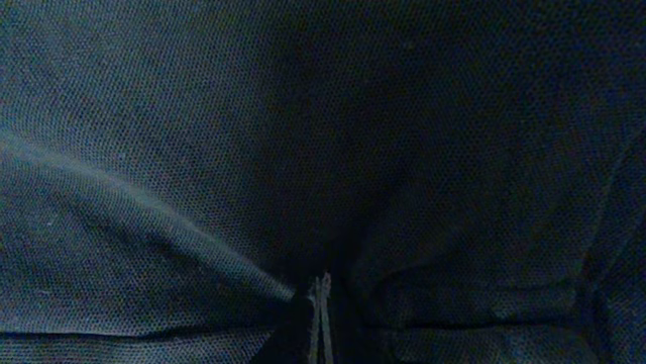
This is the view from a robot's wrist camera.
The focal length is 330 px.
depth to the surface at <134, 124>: 85 millimetres.
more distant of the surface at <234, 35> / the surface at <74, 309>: The surface at <74, 309>.
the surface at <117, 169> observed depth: 90 millimetres.
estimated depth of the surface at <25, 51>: 84 millimetres.
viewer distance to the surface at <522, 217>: 87 millimetres.
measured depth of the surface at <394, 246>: 92 millimetres.
